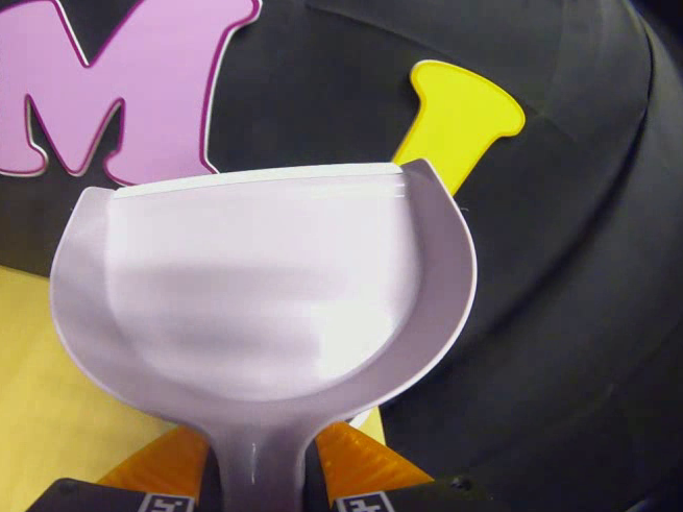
<question>Give the depth of the point at x=144, y=503 relative to the camera. No need to be exact.</question>
<answer>51 mm</answer>
<question>closer to camera: the dustpan at x=261, y=290 or the point at x=421, y=496?</question>
<answer>the point at x=421, y=496</answer>
<question>How far from the camera would you say the point at x=293, y=342 is? No need to be exact.</question>
<answer>158 mm</answer>
<question>In terms of depth, which comes first from the camera: the point at x=152, y=469 or the point at x=205, y=272?</question>
<answer>the point at x=152, y=469</answer>
<question>What distance is the point at x=278, y=290 from the camera at? No need to be exact.</question>
<answer>167 mm</answer>
